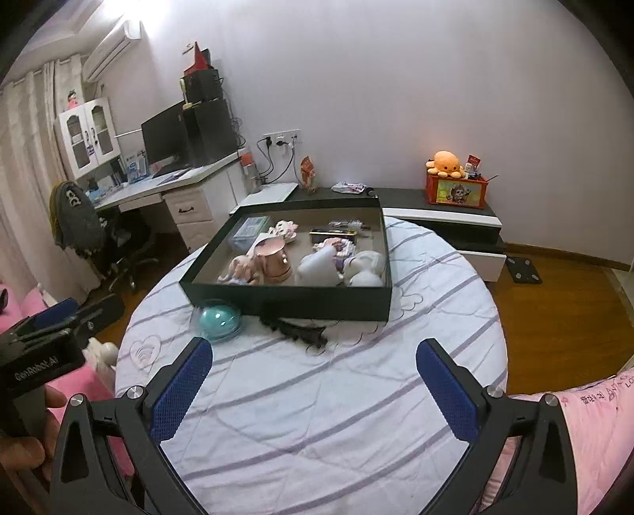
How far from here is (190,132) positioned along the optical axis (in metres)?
1.076

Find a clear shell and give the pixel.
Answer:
[220,320]

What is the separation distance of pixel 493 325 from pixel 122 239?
6.911ft

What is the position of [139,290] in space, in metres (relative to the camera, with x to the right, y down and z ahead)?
(-1.392, 0.150, 1.609)

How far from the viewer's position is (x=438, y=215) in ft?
3.471

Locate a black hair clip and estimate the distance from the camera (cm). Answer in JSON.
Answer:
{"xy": [295, 331], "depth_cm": 27.3}

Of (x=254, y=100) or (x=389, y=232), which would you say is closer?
(x=389, y=232)

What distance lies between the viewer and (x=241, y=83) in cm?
112.9

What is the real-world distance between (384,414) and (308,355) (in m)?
0.107

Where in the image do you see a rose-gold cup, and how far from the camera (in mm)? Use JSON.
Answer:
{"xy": [274, 260], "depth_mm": 339}

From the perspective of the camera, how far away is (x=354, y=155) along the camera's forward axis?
4.314ft

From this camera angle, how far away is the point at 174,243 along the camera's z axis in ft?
6.874

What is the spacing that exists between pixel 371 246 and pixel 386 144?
111.6cm

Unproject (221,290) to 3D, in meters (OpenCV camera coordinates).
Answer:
(-0.115, 0.024, 0.294)

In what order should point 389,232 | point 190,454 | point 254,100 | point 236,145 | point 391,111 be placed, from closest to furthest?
point 190,454 → point 389,232 → point 391,111 → point 254,100 → point 236,145

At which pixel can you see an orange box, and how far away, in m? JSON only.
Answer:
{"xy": [456, 190], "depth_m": 1.064}

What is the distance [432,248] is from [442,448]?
30.1 cm

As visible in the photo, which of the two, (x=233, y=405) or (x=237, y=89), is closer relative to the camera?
(x=233, y=405)

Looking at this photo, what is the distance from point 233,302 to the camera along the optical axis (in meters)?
0.304

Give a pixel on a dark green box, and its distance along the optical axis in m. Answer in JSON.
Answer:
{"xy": [301, 307], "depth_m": 0.286}

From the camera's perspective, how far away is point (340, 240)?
377 millimetres

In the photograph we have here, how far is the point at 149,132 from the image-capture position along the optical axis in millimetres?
1287
